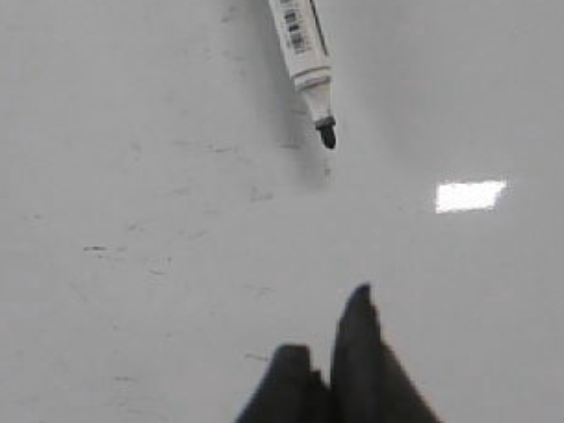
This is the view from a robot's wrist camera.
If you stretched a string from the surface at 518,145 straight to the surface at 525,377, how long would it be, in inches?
Close to 3.2 inches.

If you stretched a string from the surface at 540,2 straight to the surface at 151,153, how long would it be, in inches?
Close to 5.9 inches.

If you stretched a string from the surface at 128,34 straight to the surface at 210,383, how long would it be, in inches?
Close to 5.1 inches.

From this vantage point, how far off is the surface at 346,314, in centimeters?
13.2 centimeters, roughly.

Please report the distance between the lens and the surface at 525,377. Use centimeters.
The depth is 31.4 centimeters.

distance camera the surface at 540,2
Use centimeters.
Roughly 32.2 centimeters.

